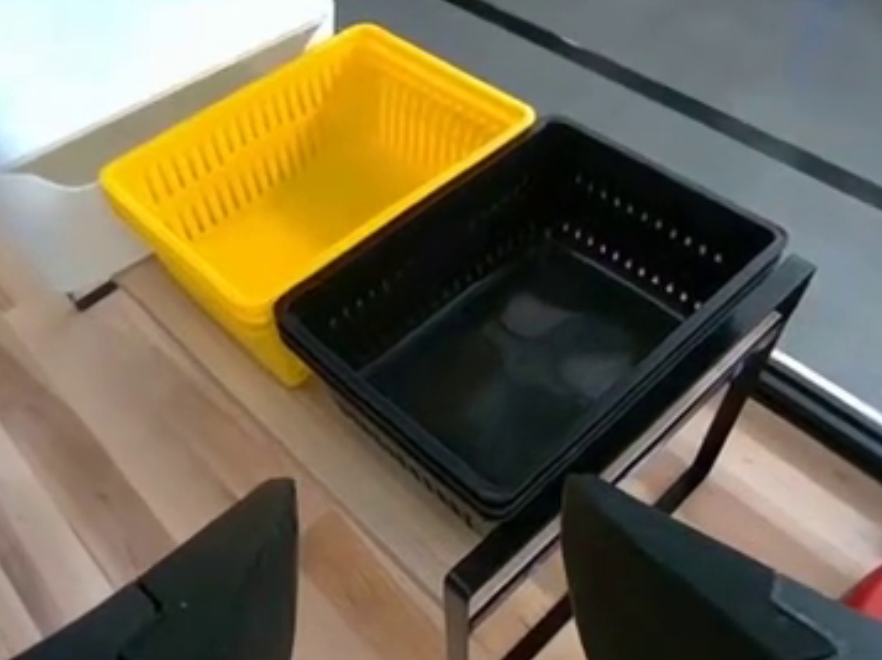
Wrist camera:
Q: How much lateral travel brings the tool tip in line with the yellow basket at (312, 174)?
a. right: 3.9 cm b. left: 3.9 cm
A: b
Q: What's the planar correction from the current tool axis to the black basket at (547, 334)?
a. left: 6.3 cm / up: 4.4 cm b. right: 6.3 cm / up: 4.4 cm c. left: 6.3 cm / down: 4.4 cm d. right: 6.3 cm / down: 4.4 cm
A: d
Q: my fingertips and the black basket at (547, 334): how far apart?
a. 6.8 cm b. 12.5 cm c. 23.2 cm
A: c
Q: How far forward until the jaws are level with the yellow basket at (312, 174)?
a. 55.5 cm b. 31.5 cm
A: b
